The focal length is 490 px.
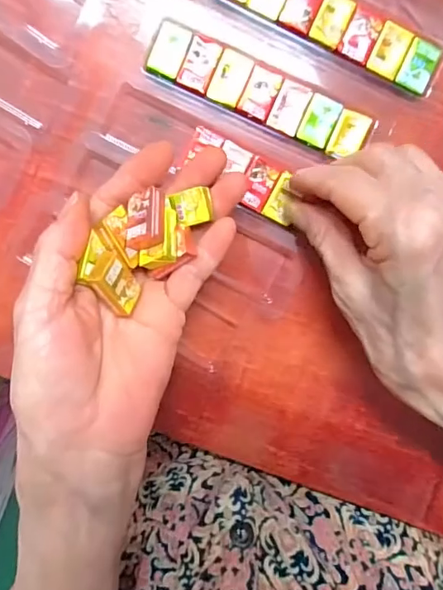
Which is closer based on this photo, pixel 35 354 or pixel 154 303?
pixel 35 354

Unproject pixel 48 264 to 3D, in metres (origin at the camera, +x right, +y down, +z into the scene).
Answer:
(-0.071, -0.012, 0.196)

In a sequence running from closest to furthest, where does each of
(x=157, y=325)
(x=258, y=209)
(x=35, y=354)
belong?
1. (x=35, y=354)
2. (x=157, y=325)
3. (x=258, y=209)

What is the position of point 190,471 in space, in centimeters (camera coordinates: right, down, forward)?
(-2.3, 12.6, 35.8)

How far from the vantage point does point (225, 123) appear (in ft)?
0.820

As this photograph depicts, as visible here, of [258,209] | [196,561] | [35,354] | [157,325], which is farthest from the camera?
[196,561]

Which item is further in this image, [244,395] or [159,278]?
[244,395]

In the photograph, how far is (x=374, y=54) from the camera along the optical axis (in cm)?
24.9

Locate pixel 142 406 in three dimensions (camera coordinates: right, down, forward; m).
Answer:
(-0.034, 0.047, 0.209)

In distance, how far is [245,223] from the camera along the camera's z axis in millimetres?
261

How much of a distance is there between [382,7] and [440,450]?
245 mm

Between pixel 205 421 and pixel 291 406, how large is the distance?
5.0 cm

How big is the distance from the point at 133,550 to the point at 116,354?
0.191 metres

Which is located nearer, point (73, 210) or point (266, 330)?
point (73, 210)

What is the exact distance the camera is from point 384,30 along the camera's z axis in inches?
9.70

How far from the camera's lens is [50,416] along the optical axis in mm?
190

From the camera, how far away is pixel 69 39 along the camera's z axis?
0.796 ft

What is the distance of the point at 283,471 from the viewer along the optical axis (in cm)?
29.3

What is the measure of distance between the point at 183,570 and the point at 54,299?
0.675 feet

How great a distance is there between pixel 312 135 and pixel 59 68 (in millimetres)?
136

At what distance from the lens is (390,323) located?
207mm

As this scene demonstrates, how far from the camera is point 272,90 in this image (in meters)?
0.248

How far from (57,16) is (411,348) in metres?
0.234
